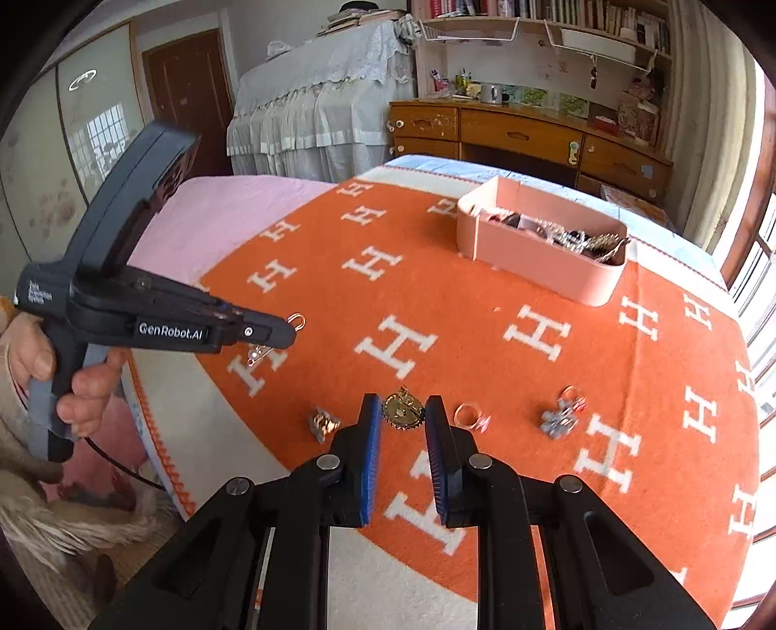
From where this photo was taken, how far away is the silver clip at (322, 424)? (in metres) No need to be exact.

0.18

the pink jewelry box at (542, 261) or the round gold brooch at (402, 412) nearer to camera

round gold brooch

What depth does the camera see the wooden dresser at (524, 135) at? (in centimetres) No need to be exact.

85

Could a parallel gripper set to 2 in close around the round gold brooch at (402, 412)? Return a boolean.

True

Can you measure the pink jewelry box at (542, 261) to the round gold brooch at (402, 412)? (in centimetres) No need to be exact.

19

